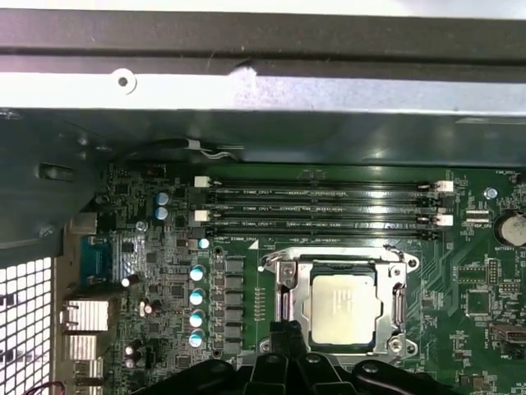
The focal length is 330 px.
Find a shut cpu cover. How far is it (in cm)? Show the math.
Location: (291, 300)
Edge pixels: (275, 302), (404, 304)
Span in pixels = sqrt((404 - 275)^2 + (304 - 302)^2) = 129 px
True span ≈ 8.2 cm
Distance from the camera = focal length * true span / span in pixels = 330 * 8.2 / 129 = 21.0 cm
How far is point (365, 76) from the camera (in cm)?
6.2
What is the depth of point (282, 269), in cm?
20.5
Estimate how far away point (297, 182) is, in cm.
20.9
